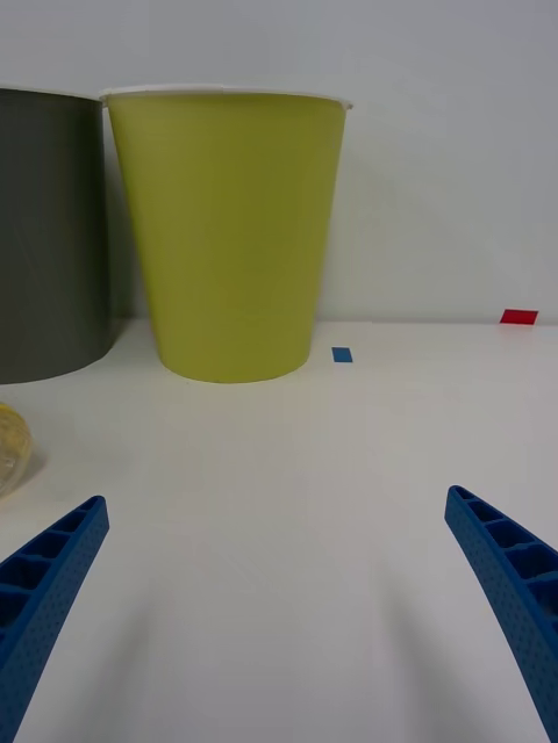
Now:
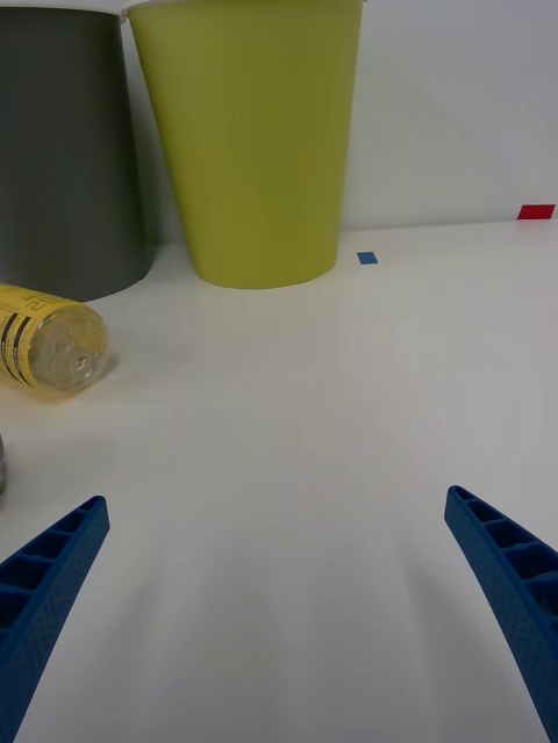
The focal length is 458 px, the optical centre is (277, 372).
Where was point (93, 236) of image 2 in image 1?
[48, 314]
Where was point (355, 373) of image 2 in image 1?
[310, 503]
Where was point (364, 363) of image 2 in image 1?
[322, 491]
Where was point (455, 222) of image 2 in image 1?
[437, 320]
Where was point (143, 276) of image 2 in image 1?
[103, 354]
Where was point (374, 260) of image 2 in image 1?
[350, 359]
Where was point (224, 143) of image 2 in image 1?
[194, 234]
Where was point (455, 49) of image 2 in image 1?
[440, 158]
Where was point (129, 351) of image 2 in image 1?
[62, 450]
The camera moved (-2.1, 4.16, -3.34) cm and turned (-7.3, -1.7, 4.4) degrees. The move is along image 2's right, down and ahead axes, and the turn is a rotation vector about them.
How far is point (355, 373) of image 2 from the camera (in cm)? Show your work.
Same point in image 1: (310, 503)
Lens distortion: small
Corrected for the turn = (310, 503) rotated by (7.3, 1.7, -4.4) degrees = (330, 439)
Parallax in y = 439 - 373 = 66 px
Pixels from centre = 439 - 372 = 67 px
Depth = (focal length * move down - pixels from centre * move ahead) / parallax = (458 * 4.16 - 67 * (-3.34)) / 66 = (1905.28 - (-223.78)) / 66 = 2129.06 / 66 = 32.3 cm
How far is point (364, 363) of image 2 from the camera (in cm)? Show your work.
Same point in image 1: (322, 491)
Lens distortion: small
Corrected for the turn = (322, 491) rotated by (7.3, 1.7, -4.4) degrees = (341, 427)
Parallax in y = 427 - 363 = 64 px
Pixels from centre = 427 - 372 = 55 px
Depth = (focal length * move down - pixels from centre * move ahead) / parallax = (458 * 4.16 - 55 * (-3.34)) / 64 = (1905.28 - (-183.7)) / 64 = 2088.98 / 64 = 32.6 cm
